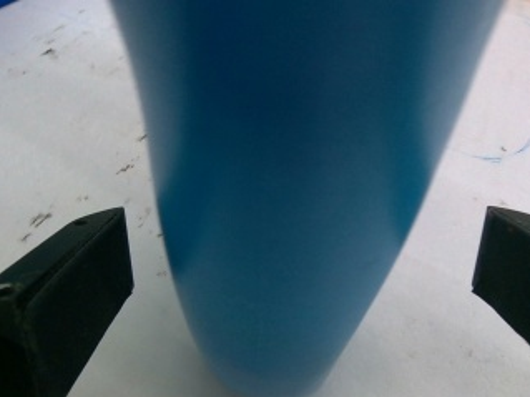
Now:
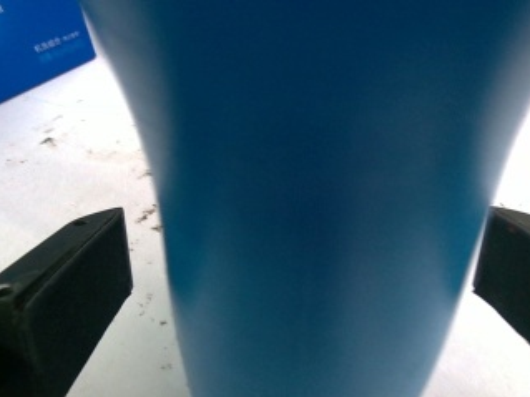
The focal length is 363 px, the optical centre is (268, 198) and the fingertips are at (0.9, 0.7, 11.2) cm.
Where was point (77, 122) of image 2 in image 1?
[79, 34]
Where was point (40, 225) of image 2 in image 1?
[44, 137]
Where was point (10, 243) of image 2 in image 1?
[16, 152]
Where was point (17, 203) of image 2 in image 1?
[20, 114]
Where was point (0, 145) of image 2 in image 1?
[1, 53]
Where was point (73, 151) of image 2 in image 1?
[76, 65]
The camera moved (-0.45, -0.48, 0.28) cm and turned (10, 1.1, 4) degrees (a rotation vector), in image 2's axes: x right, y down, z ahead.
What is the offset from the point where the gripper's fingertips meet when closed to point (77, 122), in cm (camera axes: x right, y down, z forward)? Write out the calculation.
Same point in image 1: (79, 34)
Lens distortion: small
Corrected for the turn = (79, 34) rotated by (-10, -1.1, -4) degrees = (73, 117)
Shift in y = 117 - 122 = -5 px, too small to triangulate
Depth by eye ≈ 26.9 cm
Right of the camera ≈ -14.3 cm
Down from the camera ≈ -5.7 cm
Offset = (right, down, depth) - fingertips = (-14.3, -5.7, 26.9) - (0.9, 0.7, 11.2) = (-15.2, -6.4, 15.7) cm
Between the fingers? no
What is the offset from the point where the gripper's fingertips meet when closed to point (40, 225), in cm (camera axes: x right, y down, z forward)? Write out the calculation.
Same point in image 1: (44, 137)
Lens distortion: small
Corrected for the turn = (44, 137) rotated by (-10, -1.1, -4) degrees = (35, 217)
Shift in y = 217 - 225 = -8 px, too small to triangulate
Depth by eye ≈ 19.1 cm
Right of the camera = (x - centre x) * depth / focal length = (40 - 268) * 19.1 / 363 = -12.0 cm
Down from the camera = (y - centre y) * depth / focal length = (225 - 198) * 19.1 / 363 = 1.4 cm
Offset = (right, down, depth) - fingertips = (-12.0, 1.4, 19.1) - (0.9, 0.7, 11.2) = (-12.9, 0.7, 7.9) cm
Between the fingers? no
